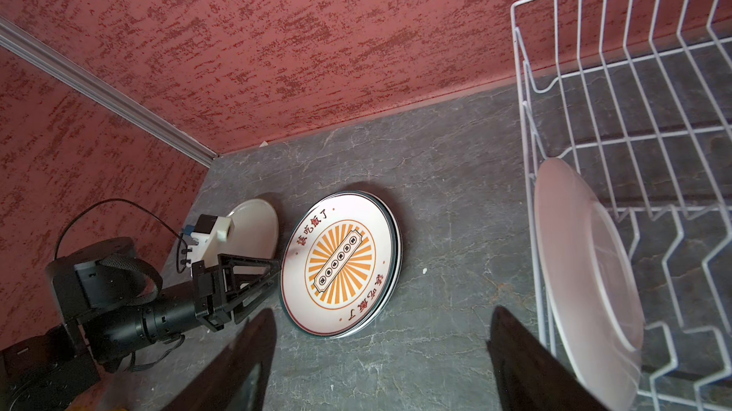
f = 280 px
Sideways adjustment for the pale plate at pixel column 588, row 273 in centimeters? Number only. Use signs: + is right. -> +13.8
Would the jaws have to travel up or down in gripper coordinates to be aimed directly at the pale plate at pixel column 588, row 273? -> down
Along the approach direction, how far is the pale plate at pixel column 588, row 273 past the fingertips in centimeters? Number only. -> 6.8
